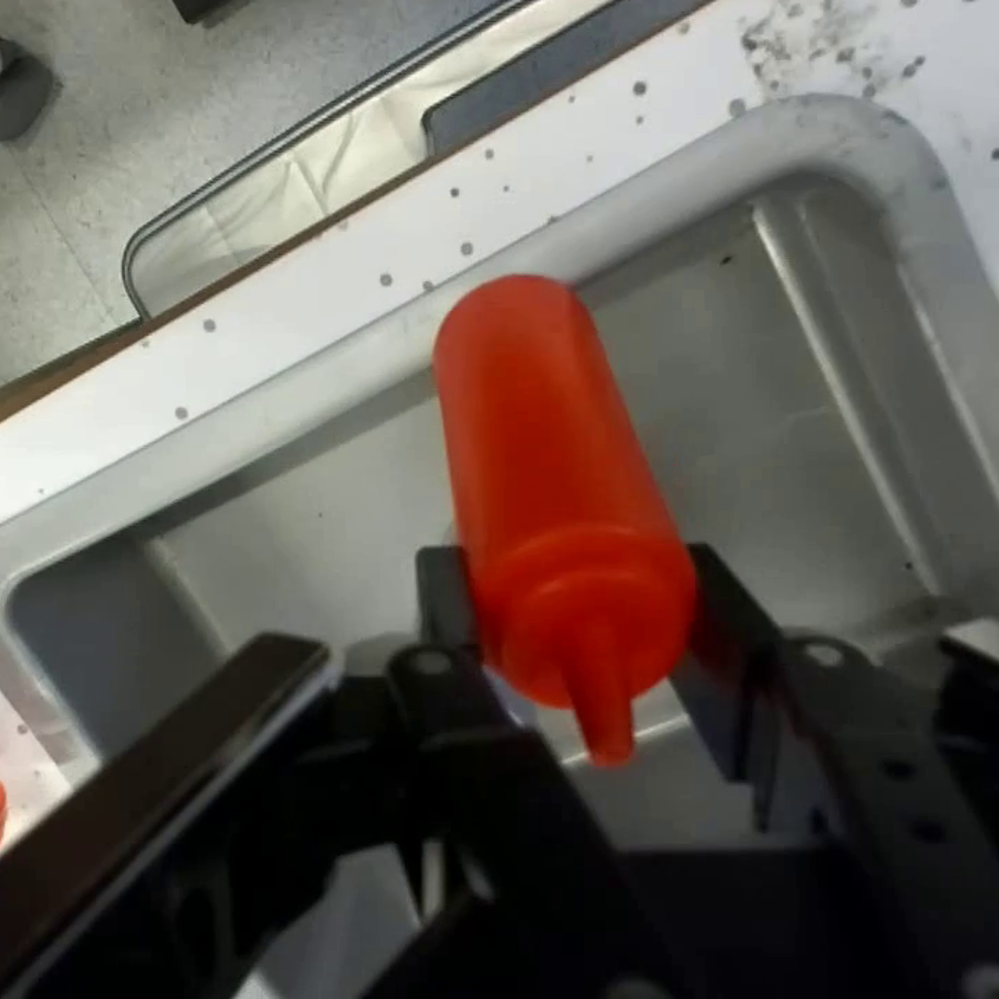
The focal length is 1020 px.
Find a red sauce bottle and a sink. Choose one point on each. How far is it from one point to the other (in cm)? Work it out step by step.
Red sauce bottle: pixel (540, 432), depth ≈ 16.8 cm
Sink: pixel (747, 403), depth ≈ 28.9 cm
Difference across the image ≈ 7.6 cm
Depth difference = 28.9 - 16.8 = 12.1 cm
Total distance = √(difference across the image² + depth difference²) = √(7.6² + 12.1²) = 14.3 cm
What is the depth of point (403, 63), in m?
0.337
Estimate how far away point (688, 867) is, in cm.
9.3
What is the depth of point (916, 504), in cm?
28.3
